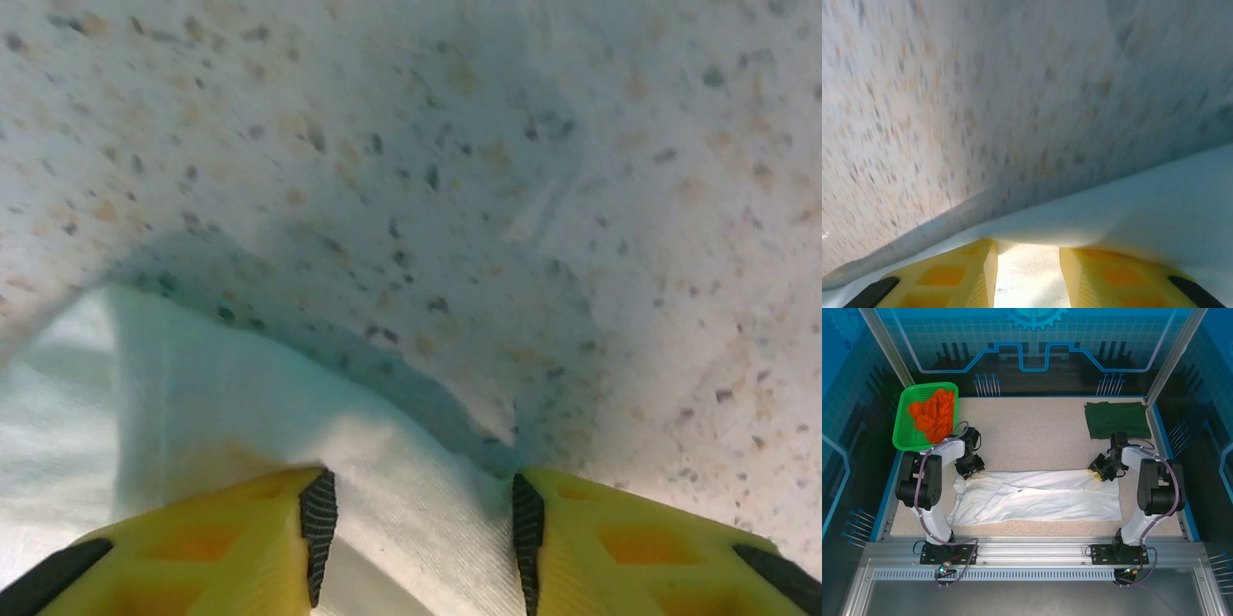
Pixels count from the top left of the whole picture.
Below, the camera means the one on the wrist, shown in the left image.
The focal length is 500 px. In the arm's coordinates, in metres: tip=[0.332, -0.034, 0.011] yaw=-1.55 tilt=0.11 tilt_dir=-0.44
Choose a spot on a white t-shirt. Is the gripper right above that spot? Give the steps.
White t-shirt: pixel (424, 514)
Going straight down, the gripper lands at: (417, 491)
Error right in the picture: about 0.001 m
Error up in the picture: about -0.004 m
Picture right, in the arm's axes = (cos(yaw), sin(yaw)) = (cos(-1.55), sin(-1.55)) = (0.021, -1.000)
Picture up, in the arm's axes = (-sin(yaw), cos(yaw)) = (1.000, 0.021)
Move = error right * picture right + error up * picture up = 0.001 * (0.021, -1.000) + (-0.004) * (1.000, 0.021) = (-0.004, -0.001) m
New position = tip + move = (0.332, -0.034) + (-0.004, -0.001) = (0.328, -0.035) m
Distance to move = sqrt((-0.004)^2 + (-0.001)^2) = 0.004 m
Lined up (within 0.02 m)? 0.004 < 0.02, so yes
